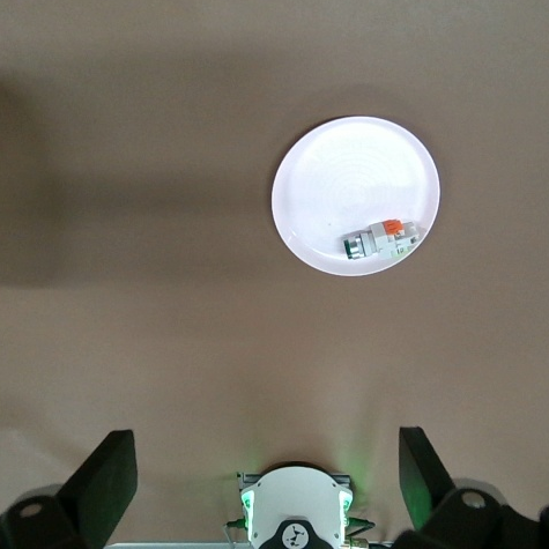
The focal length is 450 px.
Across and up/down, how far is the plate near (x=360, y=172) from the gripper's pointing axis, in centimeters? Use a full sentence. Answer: Move the gripper 8.4 cm to the right and 13.2 cm up.
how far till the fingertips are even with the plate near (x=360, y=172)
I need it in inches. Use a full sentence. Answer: Projected onto the approach axis, the distance from the fingertips to the plate near (x=360, y=172) comes to 13.8 in.
